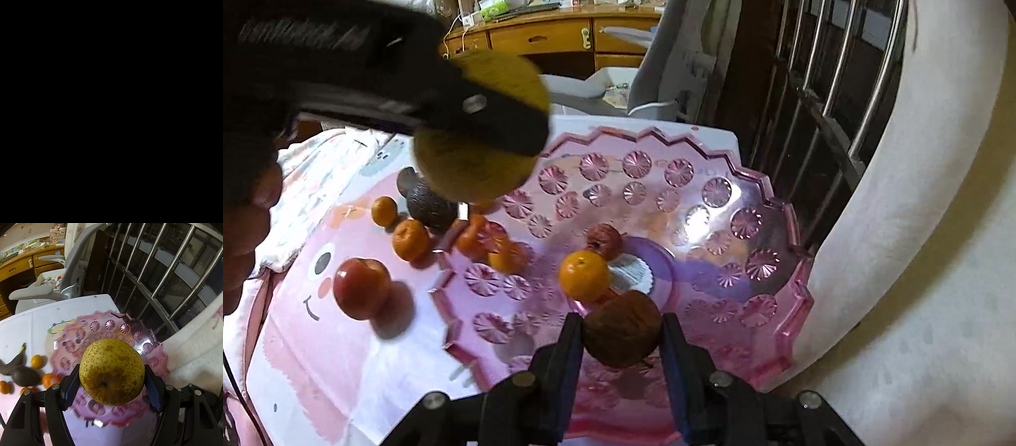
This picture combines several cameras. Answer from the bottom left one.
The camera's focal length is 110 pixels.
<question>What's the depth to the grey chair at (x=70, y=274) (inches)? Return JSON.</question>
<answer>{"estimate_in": 17.1}</answer>
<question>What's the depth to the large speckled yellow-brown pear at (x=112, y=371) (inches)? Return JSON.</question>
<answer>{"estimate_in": 3.2}</answer>
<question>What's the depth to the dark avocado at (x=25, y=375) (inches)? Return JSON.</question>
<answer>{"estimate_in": 6.6}</answer>
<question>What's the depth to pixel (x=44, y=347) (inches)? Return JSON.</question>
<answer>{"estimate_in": 10.2}</answer>
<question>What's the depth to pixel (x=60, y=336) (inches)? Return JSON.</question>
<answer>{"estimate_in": 11.4}</answer>
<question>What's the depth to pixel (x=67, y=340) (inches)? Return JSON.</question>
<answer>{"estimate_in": 9.0}</answer>
